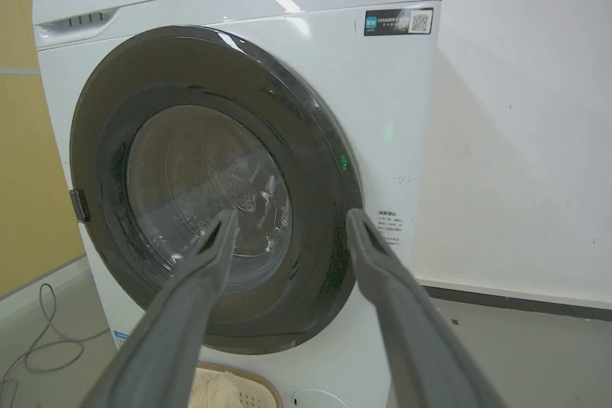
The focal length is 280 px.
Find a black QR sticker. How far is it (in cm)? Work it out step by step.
Location: (398, 21)
Endpoints: (365, 23), (431, 20)
Size in the image = sqrt((431 - 365)^2 + (23 - 20)^2) = 66 px
Physical size: about 6.6 cm
Depth = focal length * physical size / size in the image = 280 * 6.6 / 66 = 28.0 cm
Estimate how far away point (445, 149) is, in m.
0.747
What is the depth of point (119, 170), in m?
0.464
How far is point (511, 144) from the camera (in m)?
0.697
